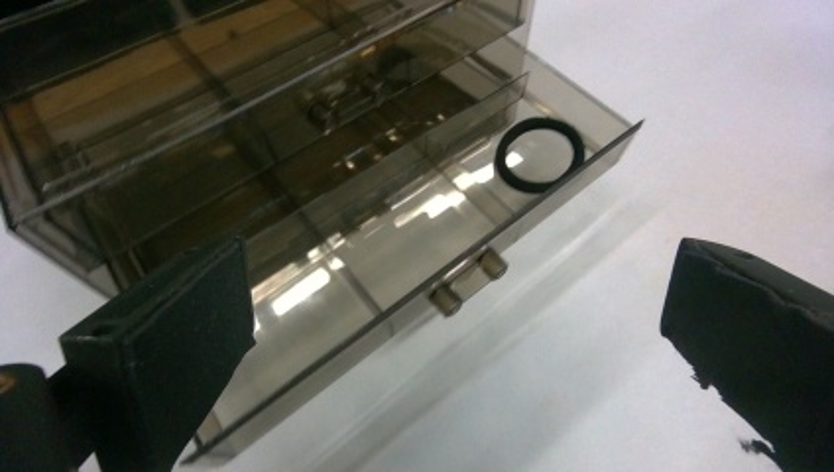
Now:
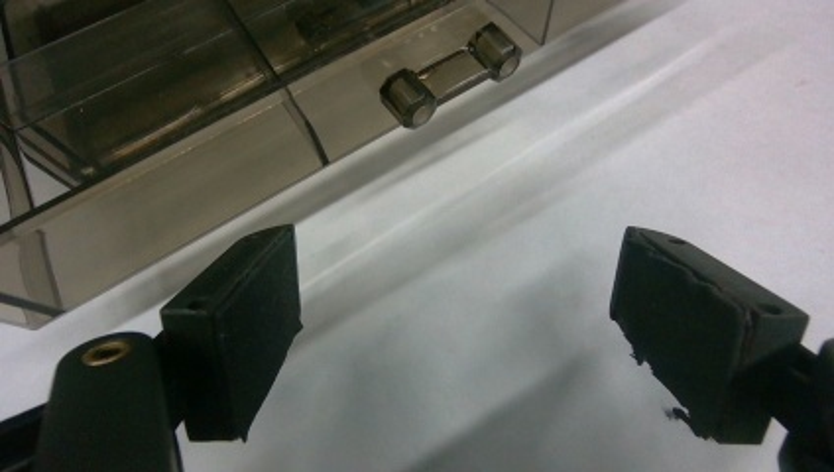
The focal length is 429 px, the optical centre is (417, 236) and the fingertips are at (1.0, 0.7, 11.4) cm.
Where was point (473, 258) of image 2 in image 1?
[479, 379]
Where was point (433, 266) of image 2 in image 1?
[452, 389]
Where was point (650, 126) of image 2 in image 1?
[582, 275]
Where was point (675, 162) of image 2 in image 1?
[599, 300]
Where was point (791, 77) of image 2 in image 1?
[662, 236]
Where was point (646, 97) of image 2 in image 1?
[577, 252]
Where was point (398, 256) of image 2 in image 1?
[427, 385]
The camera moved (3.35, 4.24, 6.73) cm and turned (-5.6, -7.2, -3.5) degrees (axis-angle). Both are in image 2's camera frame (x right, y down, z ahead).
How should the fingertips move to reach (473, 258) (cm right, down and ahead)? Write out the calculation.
Match in image 1: (479, 379)
Lens distortion: small
With the camera's turn undone = (479, 379) rotated by (5.6, 7.2, 3.5) degrees = (525, 342)
Disparity in y = 342 − 258 = 84 px
Pixels from centre = 342 − 236 = 106 px
Depth = (focal length × move down − pixels from centre × move ahead) / disparity = (429 × 4.24 − 106 × 6.73) / 84 = (1818.96 − 713.38) / 84 = 1105.58 / 84 = 13.2 cm
Right of the camera = (x − centre x) × depth / focal length = (473 − 417) × 13.2 / 429 = 1.7 cm
Down from the camera = (y − centre y) × depth / focal length = (258 − 236) × 13.2 / 429 = 0.7 cm
Offset = (right, down, depth) − fingertips = (1.7, 0.7, 13.2) − (1.0, 0.7, 11.4) = (0.7, 0.0, 1.8) cm
Would closing now pinch that exact spot? no
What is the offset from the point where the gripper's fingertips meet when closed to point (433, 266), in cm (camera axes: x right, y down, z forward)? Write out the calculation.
Match in image 1: (452, 389)
Lens distortion: small
With the camera's turn undone = (452, 389) rotated by (5.6, 7.2, 3.5) degrees = (497, 349)
Disparity in y = 349 − 266 = 83 px
Pixels from centre = 349 − 236 = 113 px
Depth = (focal length × move down − pixels from centre × move ahead) / disparity = (429 × 4.24 − 113 × 6.73) / 83 = (1818.96 − 760.49) / 83 = 1058.47 / 83 = 12.8 cm
Right of the camera = (x − centre x) × depth / focal length = (433 − 417) × 12.8 / 429 = 0.5 cm
Down from the camera = (y − centre y) × depth / focal length = (266 − 236) × 12.8 / 429 = 0.9 cm
Offset = (right, down, depth) − fingertips = (0.5, 0.9, 12.8) − (1.0, 0.7, 11.4) = (-0.5, 0.2, 1.4) cm
Would closing now pinch that exact spot? maybe
